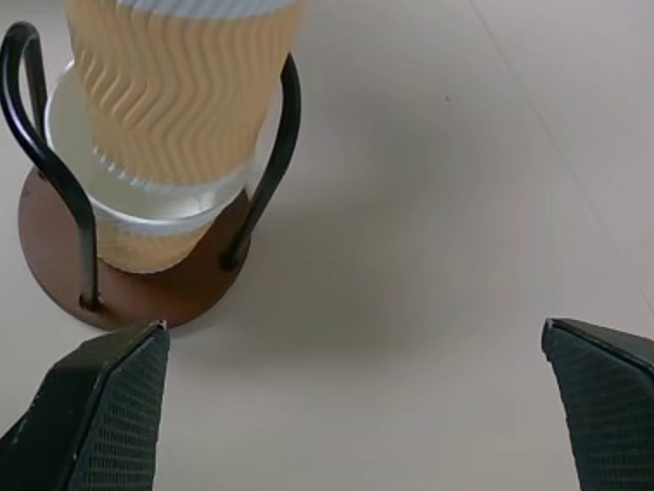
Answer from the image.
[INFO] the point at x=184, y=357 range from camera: 30.1cm
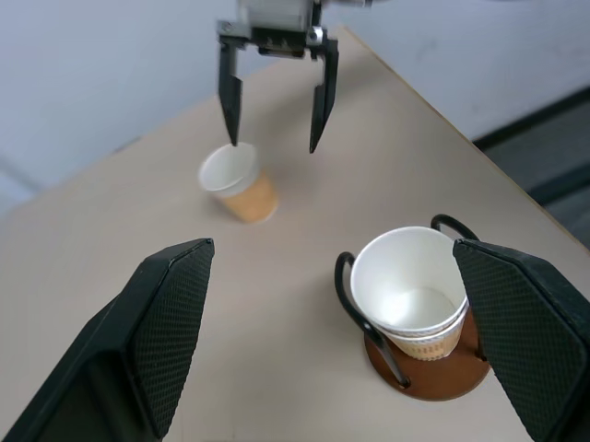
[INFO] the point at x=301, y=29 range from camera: 25.6cm
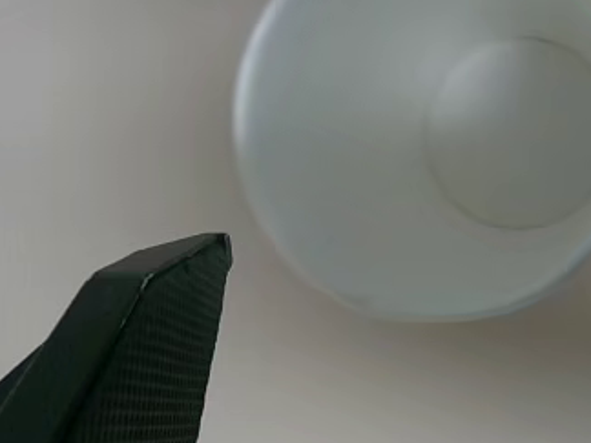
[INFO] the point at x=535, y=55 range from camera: 18.5cm
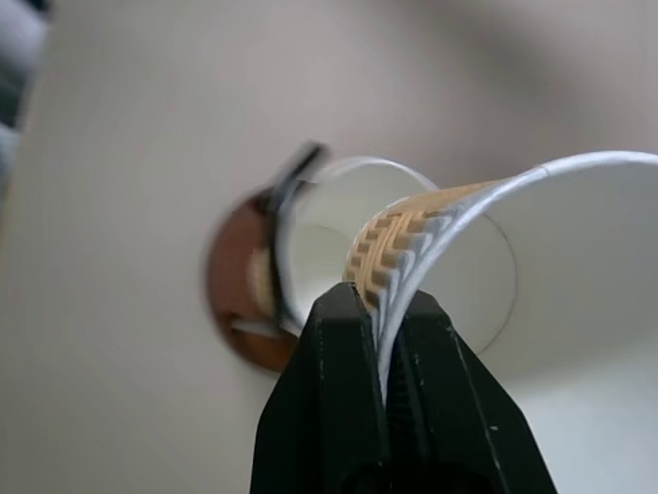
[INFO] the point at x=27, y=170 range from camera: 25.8cm
